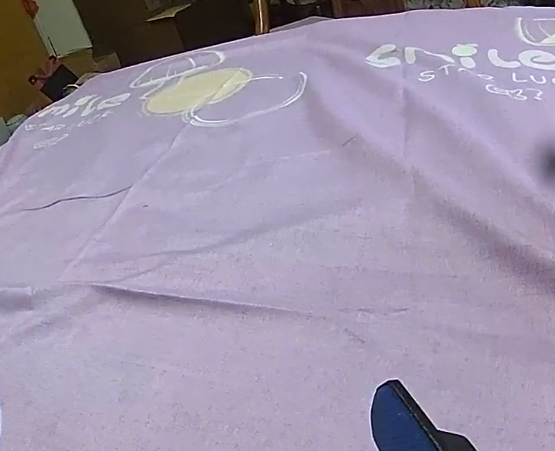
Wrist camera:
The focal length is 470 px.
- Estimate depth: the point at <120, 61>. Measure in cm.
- 235.2 cm
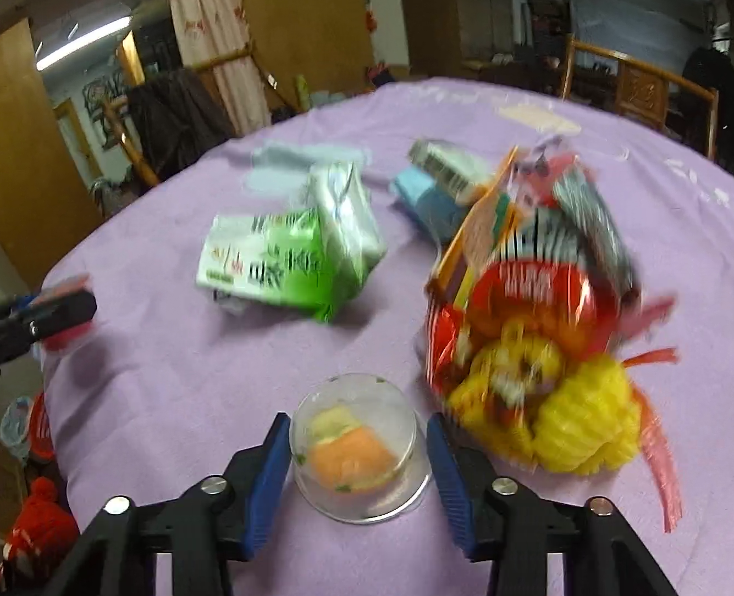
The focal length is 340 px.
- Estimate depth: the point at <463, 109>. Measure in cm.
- 48.8 cm
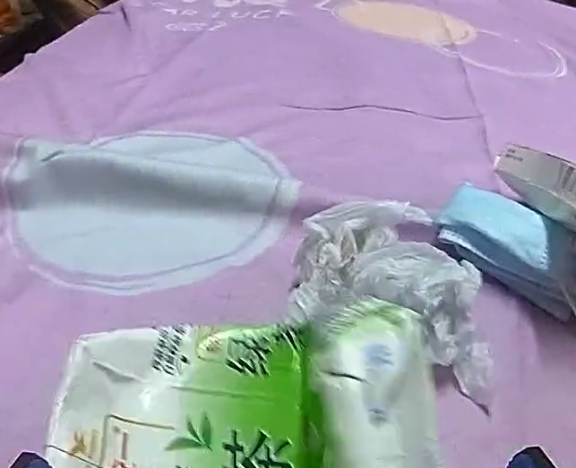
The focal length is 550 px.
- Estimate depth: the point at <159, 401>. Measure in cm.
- 13.2 cm
